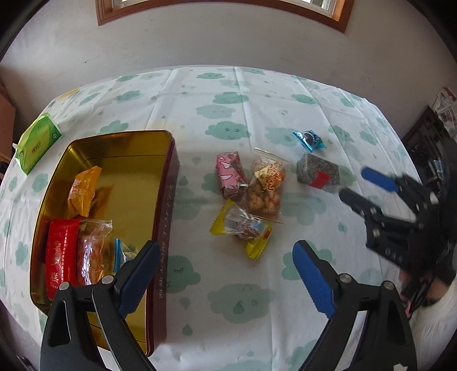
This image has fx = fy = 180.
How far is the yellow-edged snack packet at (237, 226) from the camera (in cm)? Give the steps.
True size ≈ 5.9 cm
Endpoints: (218, 215), (266, 244)
Apparent size = √((266 − 218)² + (244 − 215)²) = 56 px
Depth = focal length × true size ÷ apparent size = 180 × 5.9 ÷ 56 = 19.0 cm
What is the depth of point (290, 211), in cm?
20.6
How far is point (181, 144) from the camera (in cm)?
24.3
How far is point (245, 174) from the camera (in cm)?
22.6
